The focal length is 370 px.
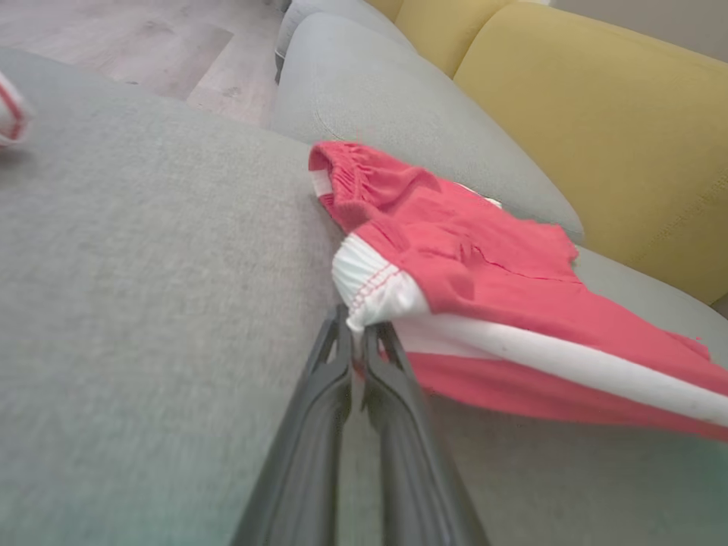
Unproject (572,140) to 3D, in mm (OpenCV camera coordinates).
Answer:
(465, -295, 835)

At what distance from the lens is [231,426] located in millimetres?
121

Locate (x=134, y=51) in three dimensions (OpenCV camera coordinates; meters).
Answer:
(-0.787, -0.763, 1.252)

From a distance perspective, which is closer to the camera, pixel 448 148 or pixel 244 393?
pixel 244 393

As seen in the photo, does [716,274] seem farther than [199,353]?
Yes

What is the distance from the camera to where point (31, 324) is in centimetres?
11.8

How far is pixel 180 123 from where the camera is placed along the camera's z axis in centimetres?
26.4

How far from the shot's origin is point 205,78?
1.323 m

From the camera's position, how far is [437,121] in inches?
25.36

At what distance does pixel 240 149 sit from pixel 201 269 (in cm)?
13.6

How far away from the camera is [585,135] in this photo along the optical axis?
2.657ft

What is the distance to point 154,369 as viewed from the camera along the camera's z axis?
0.407 ft

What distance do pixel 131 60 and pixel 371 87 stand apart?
39.82 inches

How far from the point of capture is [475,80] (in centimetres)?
130.6

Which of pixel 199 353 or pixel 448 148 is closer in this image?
pixel 199 353

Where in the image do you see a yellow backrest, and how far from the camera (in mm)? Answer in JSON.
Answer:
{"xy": [629, 129], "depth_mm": 720}

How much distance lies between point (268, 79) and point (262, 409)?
176.0cm

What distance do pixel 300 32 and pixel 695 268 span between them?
114.5 centimetres
